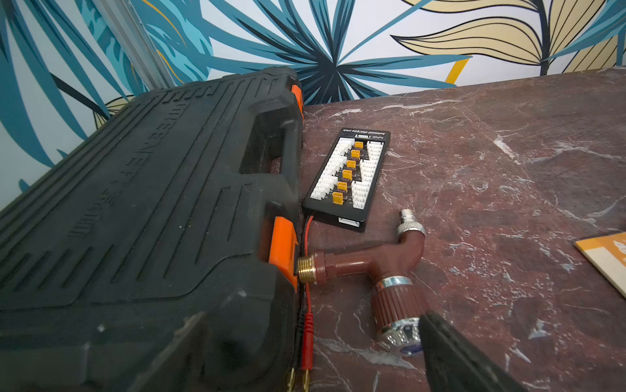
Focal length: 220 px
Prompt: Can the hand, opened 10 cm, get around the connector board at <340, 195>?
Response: yes

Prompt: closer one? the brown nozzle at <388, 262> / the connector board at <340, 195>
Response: That's the brown nozzle.

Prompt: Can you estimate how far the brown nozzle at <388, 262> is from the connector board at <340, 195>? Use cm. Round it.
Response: Estimated: 8 cm.

